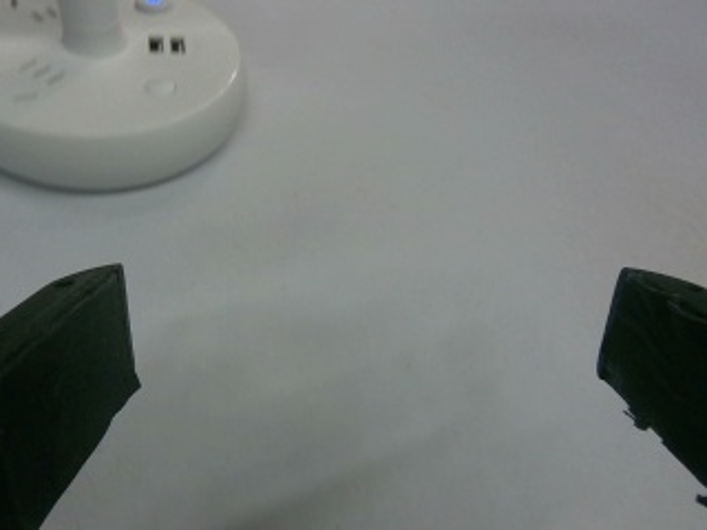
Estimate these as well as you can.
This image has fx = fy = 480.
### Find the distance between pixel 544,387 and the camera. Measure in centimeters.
17.4 cm

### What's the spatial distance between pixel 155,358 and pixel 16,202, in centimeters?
8.4 cm

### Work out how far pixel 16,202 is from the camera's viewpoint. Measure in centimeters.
16.7 cm

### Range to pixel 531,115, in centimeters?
28.0 cm

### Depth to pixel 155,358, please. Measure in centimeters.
14.6 cm

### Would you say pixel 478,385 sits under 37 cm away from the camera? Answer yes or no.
Yes

